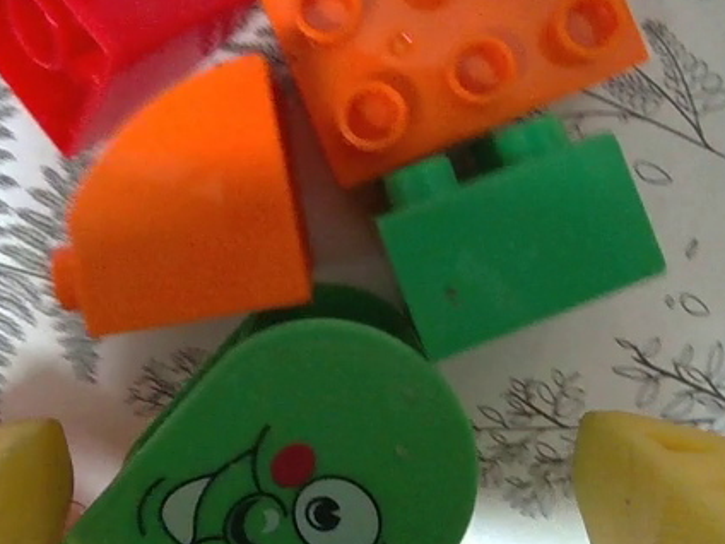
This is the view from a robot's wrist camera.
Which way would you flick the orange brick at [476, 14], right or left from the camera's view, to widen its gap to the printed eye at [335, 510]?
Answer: right
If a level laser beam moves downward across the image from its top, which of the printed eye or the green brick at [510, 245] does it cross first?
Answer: the green brick
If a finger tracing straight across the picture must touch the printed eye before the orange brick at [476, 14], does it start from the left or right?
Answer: left
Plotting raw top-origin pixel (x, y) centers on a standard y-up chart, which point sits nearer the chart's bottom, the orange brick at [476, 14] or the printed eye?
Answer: the orange brick
